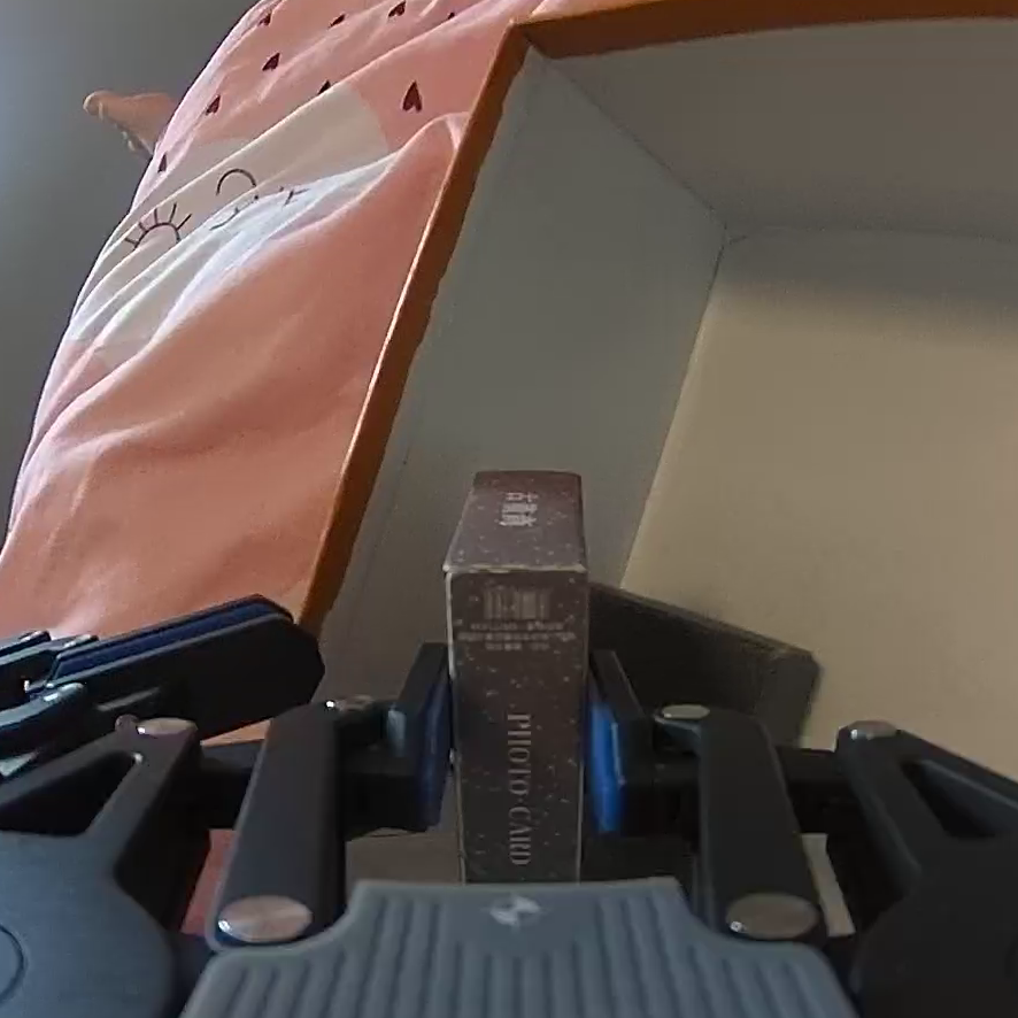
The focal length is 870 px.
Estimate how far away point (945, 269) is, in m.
0.22
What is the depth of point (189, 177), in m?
0.44
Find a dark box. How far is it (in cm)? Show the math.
Location: (519, 544)
Endpoints: (451, 678), (584, 674)
Apparent size = sqrt((584 - 451)^2 + (678 - 674)^2) = 133 px
True size ≈ 2.0 cm
Depth = focal length * true size / apparent size = 870 * 2.0 / 133 = 13.1 cm
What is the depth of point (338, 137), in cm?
39.7
